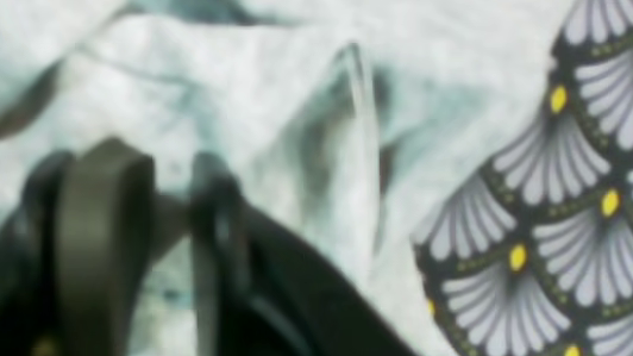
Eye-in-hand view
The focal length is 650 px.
Estimate how far from the lens the spot at (365, 347) is. Answer: 7.5 centimeters
So how much further back is the spot at (509, 304) than the spot at (353, 6), then? Answer: 4.4 centimeters
How far from the spot at (205, 51) is the spot at (365, 347)? Answer: 6.8 centimeters
Work out how far the spot at (187, 70) is from the camera's viewpoint. Answer: 12.0 centimeters
Tell me how far it is between the spot at (509, 304) and the spot at (305, 112). Answer: 8.4 centimeters
Where along the depth axis is the spot at (305, 112), counting from the camera? Answer: 12.4 centimeters
For the log: distance between the spot at (353, 6) and the spot at (405, 110)? Answer: 2.2 centimeters
